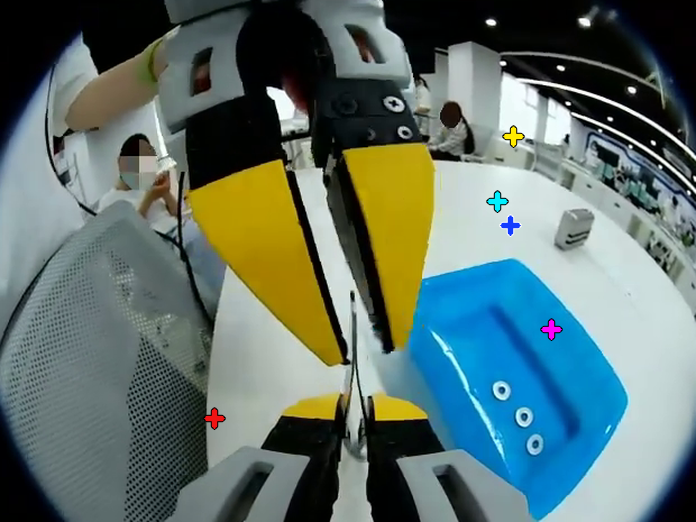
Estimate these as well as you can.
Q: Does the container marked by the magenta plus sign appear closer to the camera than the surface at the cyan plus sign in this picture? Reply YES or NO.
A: YES
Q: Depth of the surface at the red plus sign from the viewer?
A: about 0.124 m
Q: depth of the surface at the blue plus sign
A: about 0.337 m
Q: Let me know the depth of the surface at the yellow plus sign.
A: about 3.562 m
